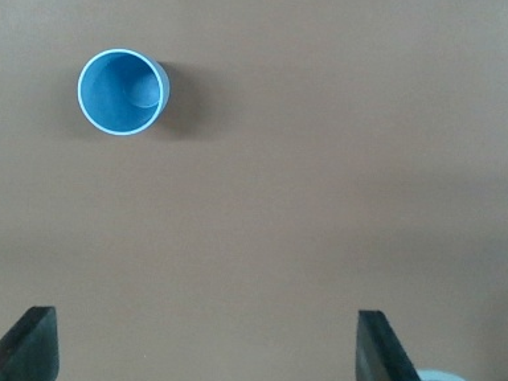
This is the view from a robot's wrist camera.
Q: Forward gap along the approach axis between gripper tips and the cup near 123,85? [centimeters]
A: 40.8
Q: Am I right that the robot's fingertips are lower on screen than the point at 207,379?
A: no
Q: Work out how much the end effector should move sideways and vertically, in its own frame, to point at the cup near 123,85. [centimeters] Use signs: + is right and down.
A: (-11.8, -7.0)
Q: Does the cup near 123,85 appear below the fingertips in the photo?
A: no
